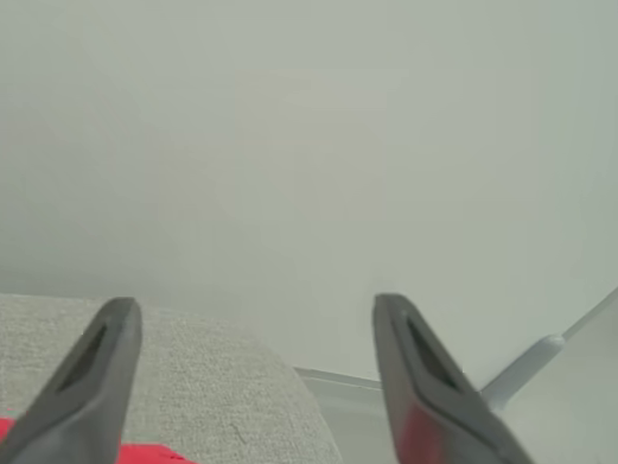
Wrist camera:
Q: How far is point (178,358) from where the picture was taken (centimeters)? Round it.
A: ~33 centimeters
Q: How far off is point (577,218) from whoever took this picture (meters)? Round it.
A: ~0.76 meters
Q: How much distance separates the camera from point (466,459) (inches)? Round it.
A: ~3 inches
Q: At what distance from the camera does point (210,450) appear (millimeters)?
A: ~287 millimeters
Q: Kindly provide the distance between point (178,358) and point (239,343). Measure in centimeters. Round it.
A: ~5 centimeters
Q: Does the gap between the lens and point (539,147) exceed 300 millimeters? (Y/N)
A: Y
